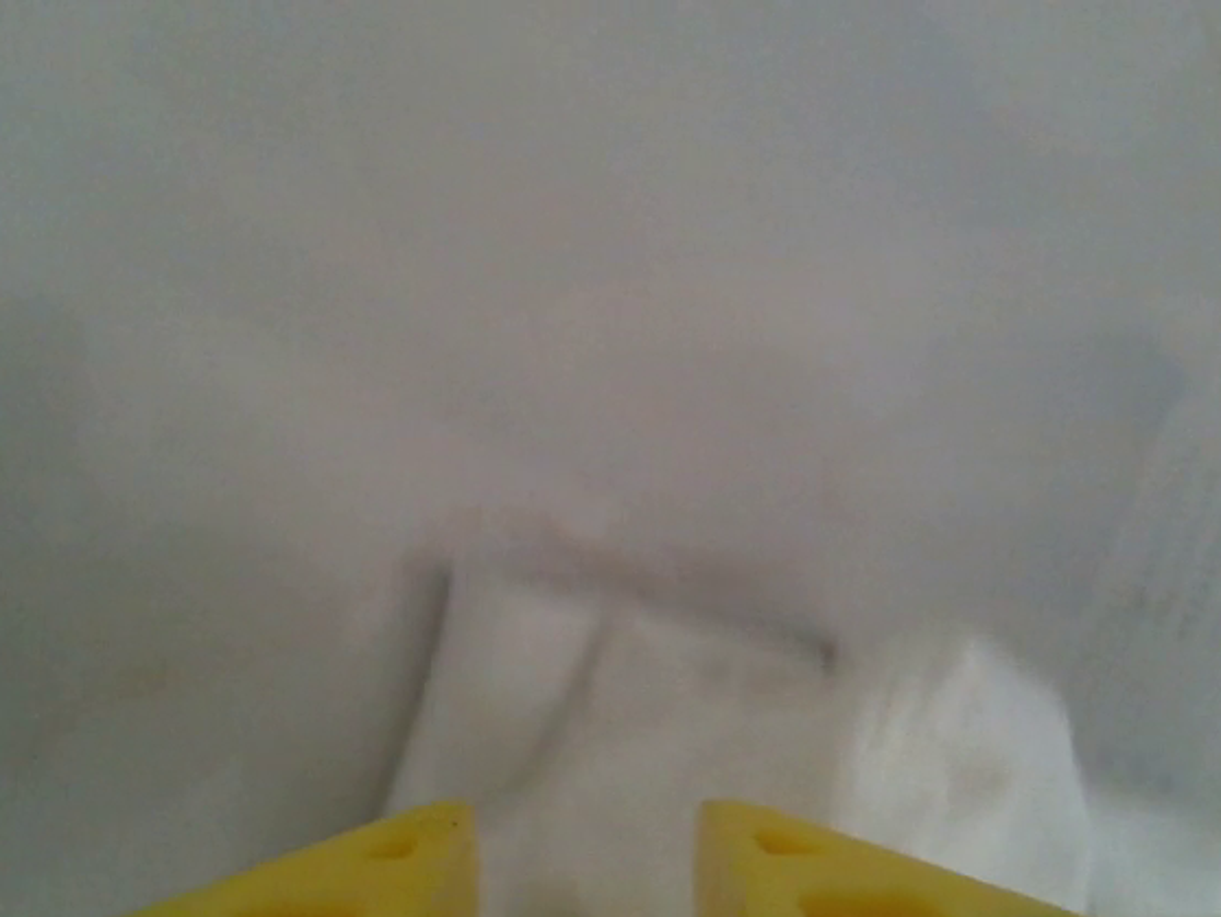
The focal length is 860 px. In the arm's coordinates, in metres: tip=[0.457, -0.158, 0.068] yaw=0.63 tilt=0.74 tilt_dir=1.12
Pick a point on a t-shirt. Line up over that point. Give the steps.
T-shirt: at (528, 679)
Spot straight below the gripper: (404, 734)
Error right in the picture ≈ 0.023 m
Error up in the picture ≈ 0.004 m
Picture right, in the arm's axes = (cos(yaw), sin(yaw)) = (cos(0.63), sin(0.63)) = (0.808, 0.589)
Picture up, in the arm's axes = (-sin(yaw), cos(yaw)) = (-0.589, 0.808)
Move = error right × picture right + error up × picture up = 0.023 × (0.808, 0.589) + 0.004 × (-0.589, 0.808) = (0.016, 0.017) m
Goal = tip + move = (0.457, -0.158) + (0.016, 0.017) = (0.473, -0.141) m
Length of the move = √(0.016² + 0.017²) = 0.023 m
Lined up before moving (within 0.02 m)? 0.023 ≥ 0.02, so no
